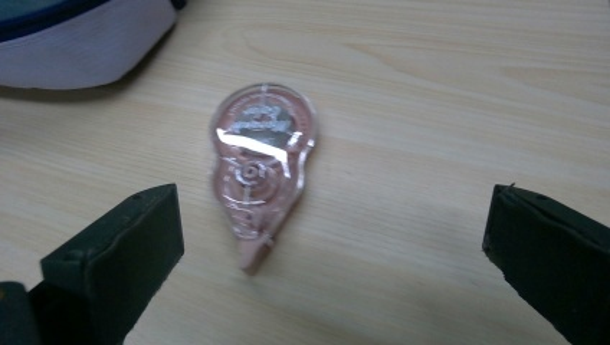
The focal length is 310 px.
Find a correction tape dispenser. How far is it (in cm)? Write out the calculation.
Position in the image: (261, 168)
Edge pixels: (215, 165), (302, 189)
Size in the image = sqrt((302 - 215)^2 + (189 - 165)^2) = 90 px
Actual size: about 4.1 cm
Depth = focal length * actual size / size in the image = 310 * 4.1 / 90 = 14.1 cm
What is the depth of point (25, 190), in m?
0.16
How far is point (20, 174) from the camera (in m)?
0.17
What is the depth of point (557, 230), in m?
0.07
